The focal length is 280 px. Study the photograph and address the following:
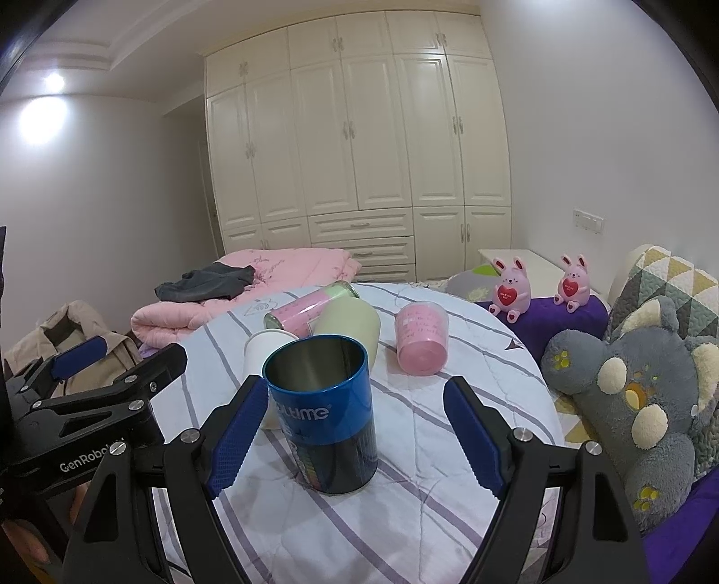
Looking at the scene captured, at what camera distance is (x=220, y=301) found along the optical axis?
1.014m

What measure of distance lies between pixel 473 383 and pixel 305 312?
0.222m

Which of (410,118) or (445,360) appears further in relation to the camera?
(410,118)

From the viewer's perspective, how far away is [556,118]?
2.986ft

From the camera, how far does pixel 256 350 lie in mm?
268

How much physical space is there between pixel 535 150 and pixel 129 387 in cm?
195.9

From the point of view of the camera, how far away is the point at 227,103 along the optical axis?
1.647 metres

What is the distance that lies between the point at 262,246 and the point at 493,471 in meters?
2.312

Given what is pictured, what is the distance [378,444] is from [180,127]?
396.8 cm

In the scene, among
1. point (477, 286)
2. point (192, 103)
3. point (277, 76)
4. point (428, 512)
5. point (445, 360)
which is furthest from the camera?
point (192, 103)

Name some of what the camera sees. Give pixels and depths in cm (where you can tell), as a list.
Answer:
- gray stuffed animal [638, 391]
- blue can [322, 404]: 13.9 cm
- striped table [418, 508]: 15.6 cm

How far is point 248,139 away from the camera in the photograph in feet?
5.848

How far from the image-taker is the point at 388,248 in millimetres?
2061

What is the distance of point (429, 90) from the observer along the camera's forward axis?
1.498 meters

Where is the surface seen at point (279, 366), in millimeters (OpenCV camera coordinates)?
(-49, 38, 173)

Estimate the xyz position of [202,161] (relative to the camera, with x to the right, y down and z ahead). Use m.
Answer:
(-2.096, -2.023, 3.021)

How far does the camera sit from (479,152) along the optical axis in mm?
1656

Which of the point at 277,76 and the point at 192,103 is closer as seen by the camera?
the point at 277,76
